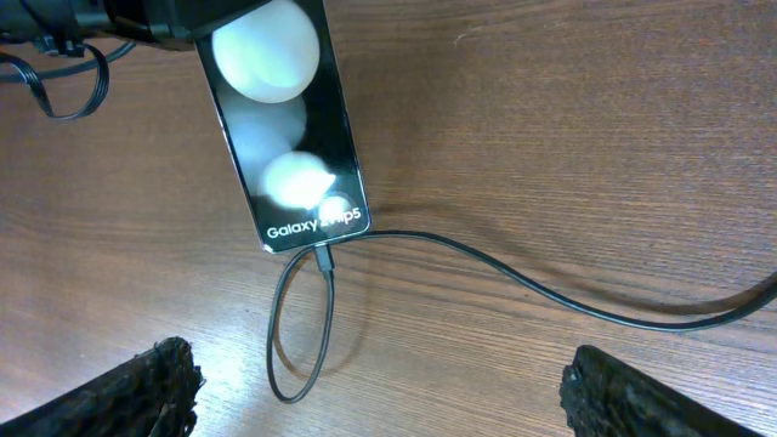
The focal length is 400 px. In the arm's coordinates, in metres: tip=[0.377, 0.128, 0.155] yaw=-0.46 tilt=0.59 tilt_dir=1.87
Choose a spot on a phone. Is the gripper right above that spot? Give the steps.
Phone: at (289, 141)
Where the gripper would land: (496, 273)
Error right in the picture ≈ -0.100 m
Error up in the picture ≈ 0.075 m
Picture right, in the arm's axes = (cos(yaw), sin(yaw)) = (cos(-0.46), sin(-0.46)) = (0.896, -0.444)
Picture up, in the arm's axes = (-sin(yaw), cos(yaw)) = (0.444, 0.896)
Move = error right × picture right + error up × picture up = -0.100 × (0.896, -0.444) + 0.075 × (0.444, 0.896) = (-0.056, 0.112) m
Target = tip + move = (0.377, 0.128) + (-0.056, 0.112) = (0.321, 0.240) m
Distance to move = √((-0.056)² + 0.112²) = 0.125 m
Lined up (within 0.02 m)? 0.125 ≥ 0.02, so no
